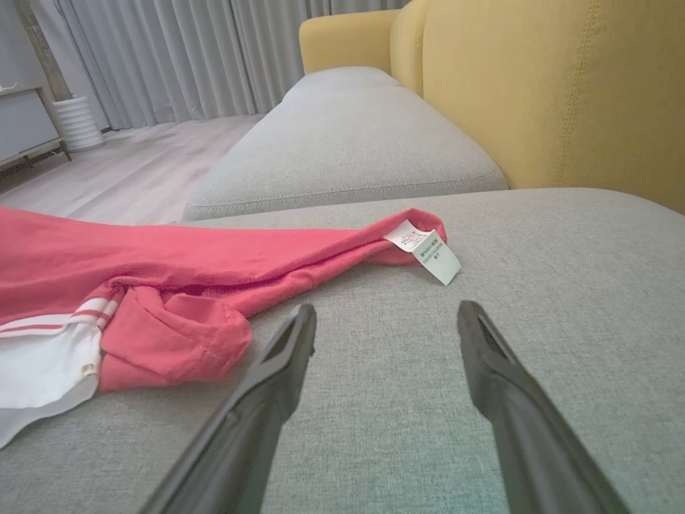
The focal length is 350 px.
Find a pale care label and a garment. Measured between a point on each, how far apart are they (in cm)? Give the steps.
Pale care label: pixel (417, 241), depth ≈ 25.1 cm
Garment: pixel (75, 290), depth ≈ 22.2 cm
Difference across the image ≈ 22.6 cm
Depth difference = 25.1 − 22.2 = 2.9 cm
Straight-line distance = √(difference across the image² + depth difference²) = √(22.6² + 2.9²) = 22.8 cm
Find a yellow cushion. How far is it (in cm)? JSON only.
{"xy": [344, 40], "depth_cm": 234.0}
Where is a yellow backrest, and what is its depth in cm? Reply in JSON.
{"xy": [601, 90], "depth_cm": 44.1}
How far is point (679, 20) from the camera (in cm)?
39.0
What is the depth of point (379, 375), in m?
0.184
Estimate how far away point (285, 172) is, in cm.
57.7
